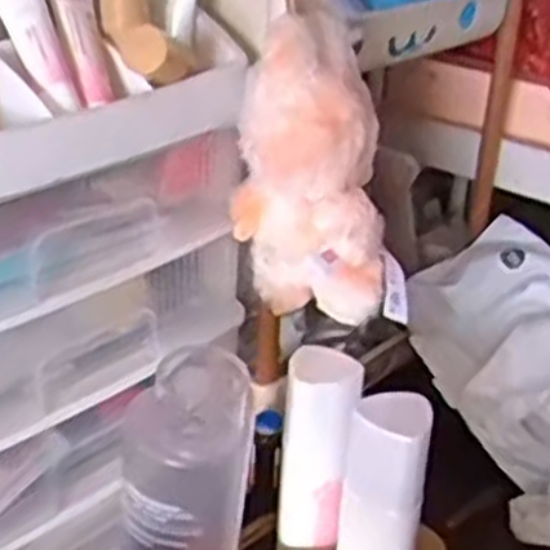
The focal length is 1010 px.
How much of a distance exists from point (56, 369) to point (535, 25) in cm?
47.4

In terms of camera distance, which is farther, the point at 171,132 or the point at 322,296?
the point at 322,296

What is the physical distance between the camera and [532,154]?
0.769m

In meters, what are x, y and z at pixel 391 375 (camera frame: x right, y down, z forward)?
(0.091, 0.078, 0.794)

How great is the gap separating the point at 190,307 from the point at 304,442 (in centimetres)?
11.4

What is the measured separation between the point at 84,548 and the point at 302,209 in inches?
9.27

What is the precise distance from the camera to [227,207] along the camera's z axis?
57.2 cm

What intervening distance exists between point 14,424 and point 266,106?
0.205 meters

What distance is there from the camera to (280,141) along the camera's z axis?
512 millimetres

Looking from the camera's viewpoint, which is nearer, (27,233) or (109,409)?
(27,233)

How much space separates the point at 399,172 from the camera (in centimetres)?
77.6

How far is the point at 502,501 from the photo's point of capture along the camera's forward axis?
2.232ft

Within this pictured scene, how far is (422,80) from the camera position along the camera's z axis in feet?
2.779

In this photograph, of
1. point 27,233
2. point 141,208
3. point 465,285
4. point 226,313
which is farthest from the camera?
point 465,285

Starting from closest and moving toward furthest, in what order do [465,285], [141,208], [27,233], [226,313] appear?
[27,233]
[141,208]
[226,313]
[465,285]

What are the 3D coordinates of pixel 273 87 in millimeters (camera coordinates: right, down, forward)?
(-1, -93, 506)

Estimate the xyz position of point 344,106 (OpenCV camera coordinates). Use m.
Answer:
(0.035, -0.086, 0.521)

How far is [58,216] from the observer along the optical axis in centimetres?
49.5

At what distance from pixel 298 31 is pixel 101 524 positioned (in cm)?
29.8

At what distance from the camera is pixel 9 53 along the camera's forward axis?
1.596ft

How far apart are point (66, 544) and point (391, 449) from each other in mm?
208

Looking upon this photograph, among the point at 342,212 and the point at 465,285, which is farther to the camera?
the point at 465,285

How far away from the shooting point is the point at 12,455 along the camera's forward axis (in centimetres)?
53.6
